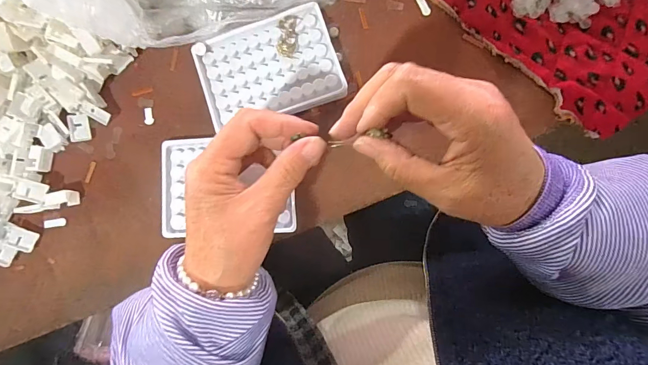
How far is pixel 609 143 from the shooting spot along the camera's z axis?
51.5 cm

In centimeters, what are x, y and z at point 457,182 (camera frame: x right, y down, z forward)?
(7.5, 0.0, 20.1)

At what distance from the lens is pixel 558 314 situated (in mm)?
237

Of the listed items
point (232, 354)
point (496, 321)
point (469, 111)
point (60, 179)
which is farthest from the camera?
point (60, 179)

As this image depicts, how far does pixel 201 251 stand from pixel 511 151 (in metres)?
0.19

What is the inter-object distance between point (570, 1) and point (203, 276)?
1.291 ft

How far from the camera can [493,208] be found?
205 mm

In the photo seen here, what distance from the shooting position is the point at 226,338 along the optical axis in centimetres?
22.5

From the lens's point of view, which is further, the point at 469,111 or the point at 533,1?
the point at 533,1

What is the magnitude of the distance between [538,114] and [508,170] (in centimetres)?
18.0

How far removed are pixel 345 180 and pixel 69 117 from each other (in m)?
0.29

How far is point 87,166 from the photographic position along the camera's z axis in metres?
0.36

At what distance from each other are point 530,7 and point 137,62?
39.3 cm

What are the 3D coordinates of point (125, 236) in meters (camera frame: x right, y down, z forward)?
(-0.194, 0.053, 0.351)

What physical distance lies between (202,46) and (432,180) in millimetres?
260

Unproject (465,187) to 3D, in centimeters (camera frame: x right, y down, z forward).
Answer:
(8.0, 0.3, 20.0)

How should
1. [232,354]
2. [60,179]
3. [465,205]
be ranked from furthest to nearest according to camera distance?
[60,179] → [232,354] → [465,205]

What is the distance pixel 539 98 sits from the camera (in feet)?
1.08

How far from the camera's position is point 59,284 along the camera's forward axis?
35.6 cm

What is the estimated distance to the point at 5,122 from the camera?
1.117 feet

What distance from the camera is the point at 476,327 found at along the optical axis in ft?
0.86

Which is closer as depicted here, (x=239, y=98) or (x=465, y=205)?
(x=465, y=205)

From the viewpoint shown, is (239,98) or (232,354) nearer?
(232,354)
